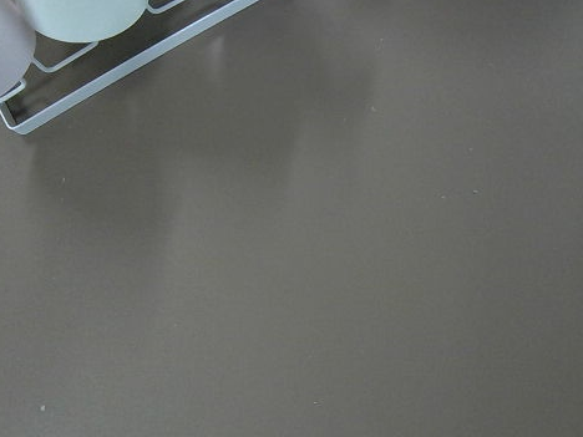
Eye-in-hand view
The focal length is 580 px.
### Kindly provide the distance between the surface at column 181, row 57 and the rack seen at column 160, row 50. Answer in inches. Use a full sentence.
The rack seen at column 160, row 50 lies at a distance from the surface at column 181, row 57 of about 0.6 in.

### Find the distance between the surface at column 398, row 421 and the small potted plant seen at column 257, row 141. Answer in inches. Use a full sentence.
I don't see a small potted plant.

